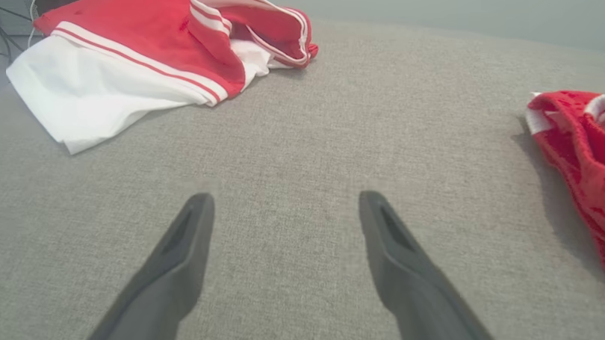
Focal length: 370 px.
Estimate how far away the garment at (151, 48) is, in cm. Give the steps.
Real span ≈ 20.8 cm
Opposite edges: (20, 94), (275, 6)
Span in the image = sqrt((275 - 20)^2 + (94 - 6)^2) = 270 px
Distance from the camera = focal length * real span / span in the image = 370 * 20.8 / 270 = 28.5 cm
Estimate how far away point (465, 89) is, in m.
0.309
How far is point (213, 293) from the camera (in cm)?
17.9
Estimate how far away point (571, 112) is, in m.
0.213
